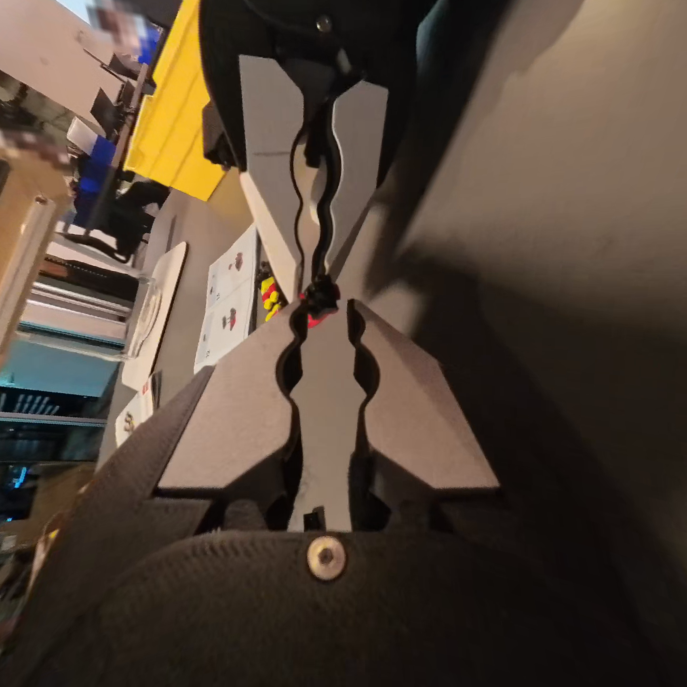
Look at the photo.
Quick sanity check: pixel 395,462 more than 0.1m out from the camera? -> No.
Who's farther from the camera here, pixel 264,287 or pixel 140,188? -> Pixel 140,188.
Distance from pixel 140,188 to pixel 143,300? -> 2.402m.
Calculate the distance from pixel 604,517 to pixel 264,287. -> 0.221m.
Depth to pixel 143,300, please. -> 0.593m.
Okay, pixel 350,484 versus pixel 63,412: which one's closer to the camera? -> Pixel 350,484.
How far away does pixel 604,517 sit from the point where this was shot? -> 0.096m.
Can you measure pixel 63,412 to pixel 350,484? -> 5.703m.
